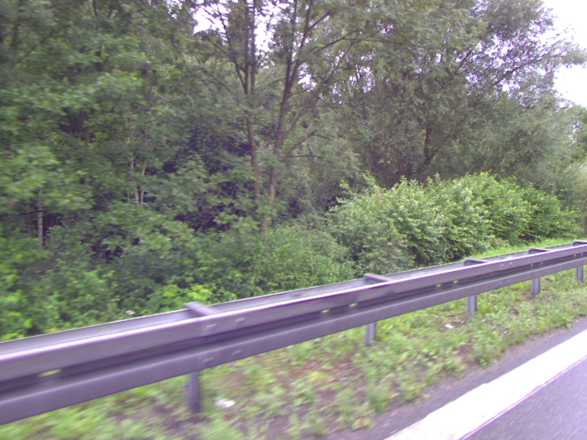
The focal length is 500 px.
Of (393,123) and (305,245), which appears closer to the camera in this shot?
(305,245)

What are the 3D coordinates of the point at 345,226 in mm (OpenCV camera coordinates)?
(1445, 164, 14516)

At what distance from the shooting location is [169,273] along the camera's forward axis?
9.36m

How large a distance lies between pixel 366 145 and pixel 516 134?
20.2 ft

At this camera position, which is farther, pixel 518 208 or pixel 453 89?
pixel 453 89

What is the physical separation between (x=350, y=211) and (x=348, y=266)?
2.71 metres

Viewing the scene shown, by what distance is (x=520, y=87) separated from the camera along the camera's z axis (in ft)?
69.8

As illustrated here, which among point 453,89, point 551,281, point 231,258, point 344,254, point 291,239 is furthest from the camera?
point 453,89

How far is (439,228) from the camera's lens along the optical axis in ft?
50.1

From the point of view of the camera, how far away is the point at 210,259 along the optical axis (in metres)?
10.7

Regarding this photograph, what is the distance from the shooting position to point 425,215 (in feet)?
50.2

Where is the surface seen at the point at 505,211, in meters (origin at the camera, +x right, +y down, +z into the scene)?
(7.17, -0.32, 18.00)

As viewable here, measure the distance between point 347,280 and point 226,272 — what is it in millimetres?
4502

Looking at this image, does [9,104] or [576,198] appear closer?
[9,104]

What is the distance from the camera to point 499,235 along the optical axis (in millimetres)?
18736

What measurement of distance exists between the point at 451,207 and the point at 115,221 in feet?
38.5

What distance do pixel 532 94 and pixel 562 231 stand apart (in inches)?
232

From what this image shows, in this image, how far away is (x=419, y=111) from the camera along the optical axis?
75.1ft

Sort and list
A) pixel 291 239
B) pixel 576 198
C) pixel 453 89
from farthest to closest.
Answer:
pixel 576 198, pixel 453 89, pixel 291 239

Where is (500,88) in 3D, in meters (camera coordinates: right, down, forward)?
(9.39, -5.80, 23.68)

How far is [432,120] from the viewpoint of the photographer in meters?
23.7

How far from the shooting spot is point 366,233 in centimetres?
1470

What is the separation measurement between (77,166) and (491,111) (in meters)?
19.1
